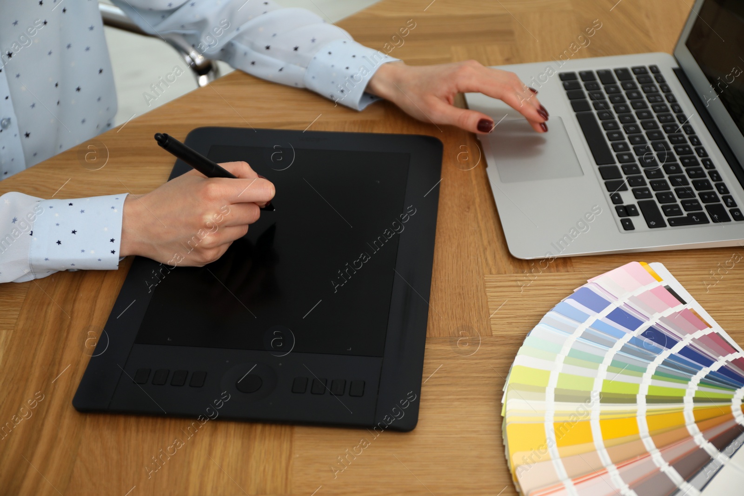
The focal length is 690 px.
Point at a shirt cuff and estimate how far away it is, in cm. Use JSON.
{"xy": [77, 234], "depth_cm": 57.3}
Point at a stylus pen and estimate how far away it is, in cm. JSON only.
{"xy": [196, 161], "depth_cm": 55.2}
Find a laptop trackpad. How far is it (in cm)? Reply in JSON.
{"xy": [533, 152], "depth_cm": 62.7}
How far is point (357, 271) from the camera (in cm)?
54.7
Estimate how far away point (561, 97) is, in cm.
67.1
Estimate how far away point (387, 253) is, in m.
0.558
